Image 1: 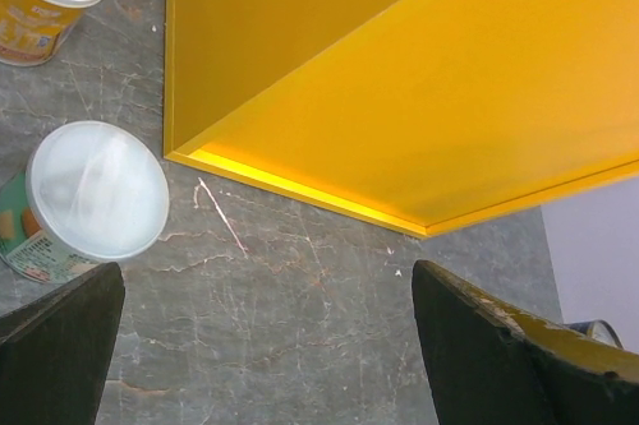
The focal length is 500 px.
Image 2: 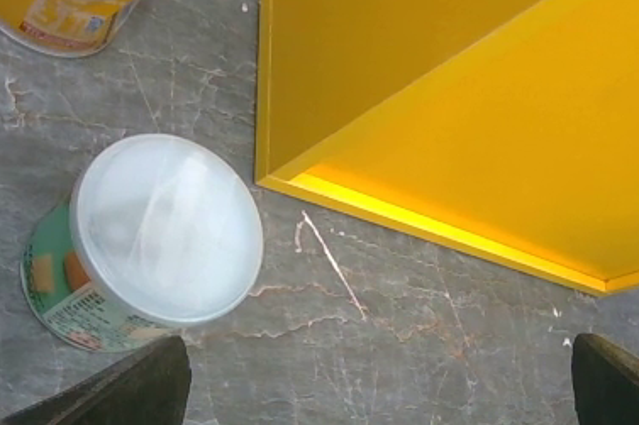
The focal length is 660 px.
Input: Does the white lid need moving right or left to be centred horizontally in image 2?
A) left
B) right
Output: B
